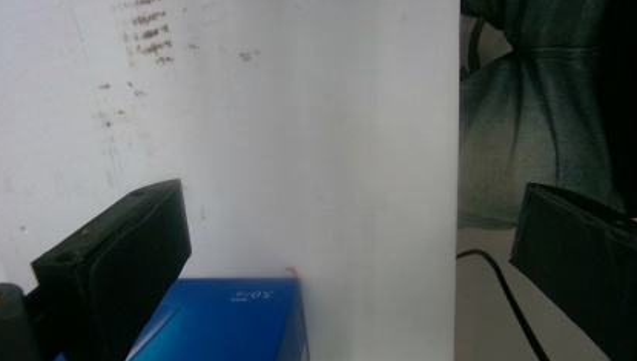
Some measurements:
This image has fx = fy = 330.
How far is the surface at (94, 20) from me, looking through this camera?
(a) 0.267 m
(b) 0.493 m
(a) 0.267 m

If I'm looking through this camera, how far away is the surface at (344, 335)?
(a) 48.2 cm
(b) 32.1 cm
(b) 32.1 cm

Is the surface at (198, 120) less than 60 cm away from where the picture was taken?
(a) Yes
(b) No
(a) Yes

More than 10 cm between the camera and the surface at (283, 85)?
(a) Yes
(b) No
(a) Yes

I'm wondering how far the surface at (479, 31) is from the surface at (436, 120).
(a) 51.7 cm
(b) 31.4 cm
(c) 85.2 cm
(a) 51.7 cm

